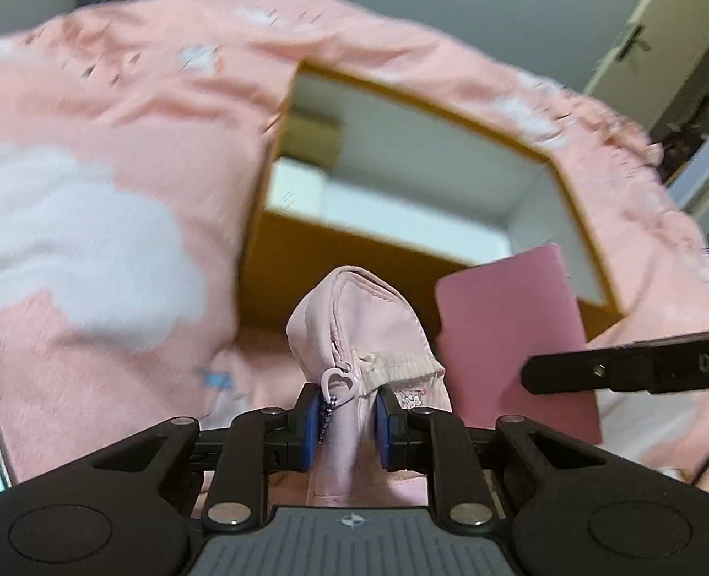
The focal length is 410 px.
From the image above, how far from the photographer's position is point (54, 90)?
8.89 inches

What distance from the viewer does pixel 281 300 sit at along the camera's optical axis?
0.261 meters

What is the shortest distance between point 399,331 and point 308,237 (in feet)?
0.271

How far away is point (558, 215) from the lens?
0.398 meters

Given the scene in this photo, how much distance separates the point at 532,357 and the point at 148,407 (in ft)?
0.573

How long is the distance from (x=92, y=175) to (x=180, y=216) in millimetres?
58

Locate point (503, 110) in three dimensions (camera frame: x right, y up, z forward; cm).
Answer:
(28.6, 34.3, 71.0)

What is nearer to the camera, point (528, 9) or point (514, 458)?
point (514, 458)

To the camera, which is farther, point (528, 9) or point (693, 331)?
point (528, 9)

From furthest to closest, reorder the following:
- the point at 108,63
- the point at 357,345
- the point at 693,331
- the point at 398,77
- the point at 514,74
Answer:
the point at 514,74 → the point at 398,77 → the point at 108,63 → the point at 693,331 → the point at 357,345

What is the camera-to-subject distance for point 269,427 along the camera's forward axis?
0.099 m

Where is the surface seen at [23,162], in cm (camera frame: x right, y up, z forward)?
(-17.5, 6.8, 15.9)

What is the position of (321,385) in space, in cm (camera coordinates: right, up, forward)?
(-1.1, -3.2, 13.4)

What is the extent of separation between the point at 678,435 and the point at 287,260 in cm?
37.5

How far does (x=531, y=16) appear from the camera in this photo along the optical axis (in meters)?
1.559

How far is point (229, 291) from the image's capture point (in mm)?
239

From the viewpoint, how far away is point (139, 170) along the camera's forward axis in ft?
0.724

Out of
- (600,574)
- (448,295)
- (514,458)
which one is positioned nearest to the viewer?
(600,574)

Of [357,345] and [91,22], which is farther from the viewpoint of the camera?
[91,22]

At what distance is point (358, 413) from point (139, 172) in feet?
0.630

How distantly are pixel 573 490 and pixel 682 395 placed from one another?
1.187 ft

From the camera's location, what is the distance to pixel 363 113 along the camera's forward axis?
1.216 feet

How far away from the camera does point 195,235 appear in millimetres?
223
